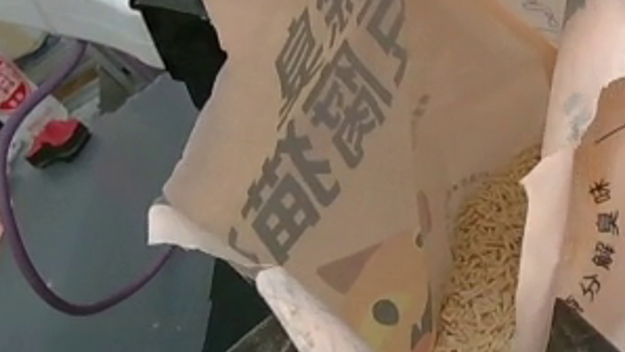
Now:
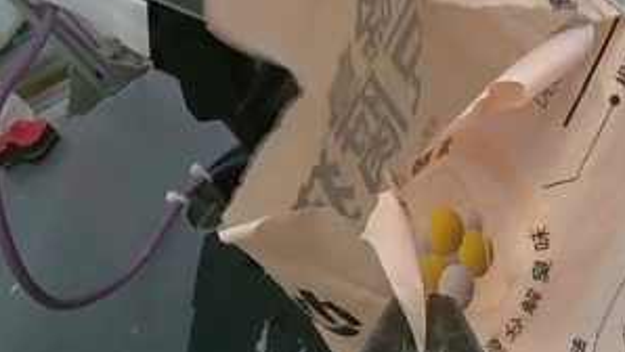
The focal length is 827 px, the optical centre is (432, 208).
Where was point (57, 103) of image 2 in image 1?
[89, 101]
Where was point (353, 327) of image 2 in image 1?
moved
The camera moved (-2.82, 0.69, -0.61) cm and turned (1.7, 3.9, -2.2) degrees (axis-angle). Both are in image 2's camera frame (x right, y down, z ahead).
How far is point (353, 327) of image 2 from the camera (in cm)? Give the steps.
Same point in image 1: it moved, so can't triangulate
Estimated depth ≈ 16.3 cm
